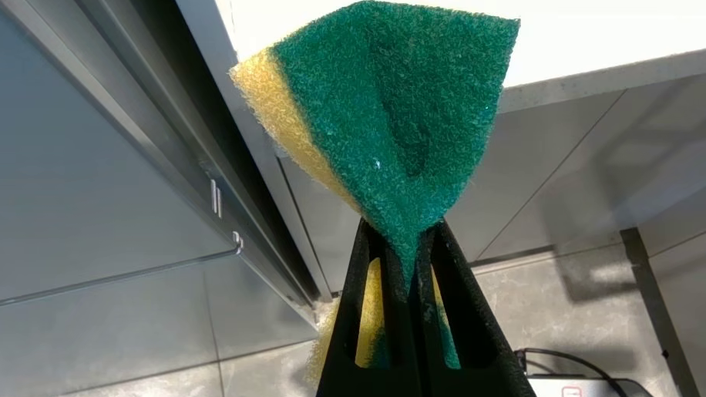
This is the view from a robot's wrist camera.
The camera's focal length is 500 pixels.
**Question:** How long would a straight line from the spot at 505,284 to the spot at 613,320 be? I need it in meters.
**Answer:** ~0.253 m

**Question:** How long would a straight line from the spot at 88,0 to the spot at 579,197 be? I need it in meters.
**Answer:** ~0.719 m

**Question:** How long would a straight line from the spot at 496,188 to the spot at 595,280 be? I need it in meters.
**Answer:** ~0.671 m

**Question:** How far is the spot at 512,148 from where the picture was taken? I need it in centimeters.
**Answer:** ~51.9 cm

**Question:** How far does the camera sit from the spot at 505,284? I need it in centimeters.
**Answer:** ~115.3 cm

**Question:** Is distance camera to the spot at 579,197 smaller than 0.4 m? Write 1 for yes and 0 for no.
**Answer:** 0

